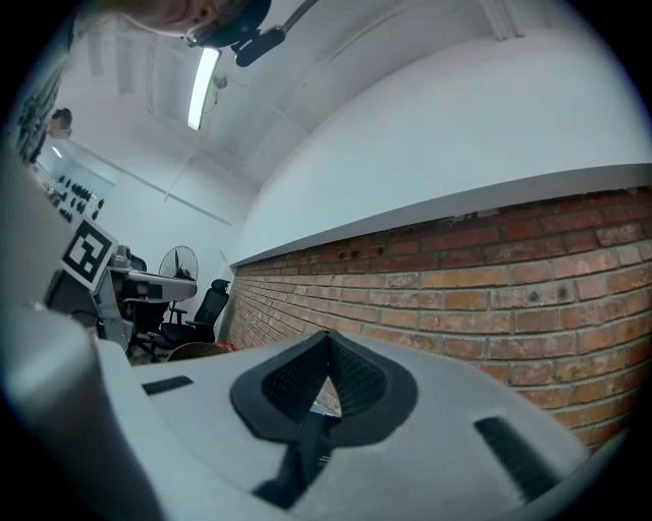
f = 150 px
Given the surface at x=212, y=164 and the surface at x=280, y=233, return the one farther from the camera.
Looks like the surface at x=212, y=164.
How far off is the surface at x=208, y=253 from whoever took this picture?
Maybe 2.1 m.
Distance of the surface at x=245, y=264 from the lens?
It's 2.0 m away.
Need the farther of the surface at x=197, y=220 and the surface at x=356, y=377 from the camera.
The surface at x=197, y=220 is farther.
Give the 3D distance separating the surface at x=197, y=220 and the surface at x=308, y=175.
Approximately 2.3 m.
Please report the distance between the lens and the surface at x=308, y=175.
Estimated at 1.0 m.
